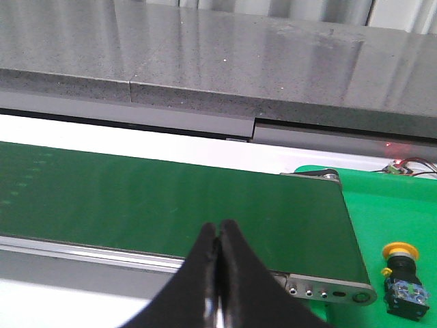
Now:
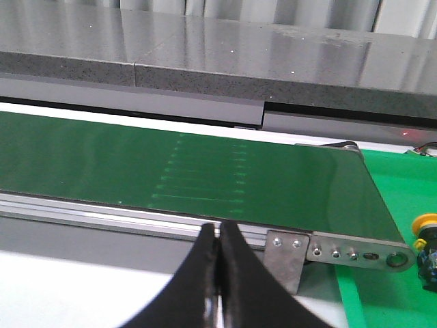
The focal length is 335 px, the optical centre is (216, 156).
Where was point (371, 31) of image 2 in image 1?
[366, 23]
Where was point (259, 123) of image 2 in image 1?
[249, 135]
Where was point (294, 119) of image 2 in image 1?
[283, 133]
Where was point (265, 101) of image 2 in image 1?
[255, 117]
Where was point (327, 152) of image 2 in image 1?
[308, 183]
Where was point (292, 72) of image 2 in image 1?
[282, 88]
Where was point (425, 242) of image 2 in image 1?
[390, 271]
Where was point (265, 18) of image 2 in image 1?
[261, 7]
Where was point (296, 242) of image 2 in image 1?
hidden
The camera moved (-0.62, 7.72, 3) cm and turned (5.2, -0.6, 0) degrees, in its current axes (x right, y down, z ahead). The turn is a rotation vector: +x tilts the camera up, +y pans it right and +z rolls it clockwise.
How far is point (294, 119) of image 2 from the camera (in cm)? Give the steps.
Same point in image 1: (283, 133)
Lens distortion: small
With the camera's turn undone = (283, 133) rotated by (-5.2, 0.6, 0) degrees = (287, 163)
Disparity in y = 163 - 119 = 44 px
Pixels from centre = 163 - 156 = 7 px
Depth = (focal length * move down - pixels from centre * move ahead) / disparity = (335 * 7.72 - 7 * 3) / 44 = (2586.2 - 21) / 44 = 2565.2 / 44 = 58.3 cm
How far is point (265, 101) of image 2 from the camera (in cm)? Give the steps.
Same point in image 1: (255, 117)
Lens distortion: small
With the camera's turn undone = (255, 117) rotated by (-5.2, 0.6, 0) degrees = (258, 148)
Disparity in y = 148 - 101 = 47 px
Pixels from centre = 148 - 156 = -8 px
Depth = (focal length * move down - pixels from centre * move ahead) / disparity = (335 * 7.72 - (-8) * 3) / 47 = (2586.2 - (-24)) / 47 = 2610.2 / 47 = 55.5 cm
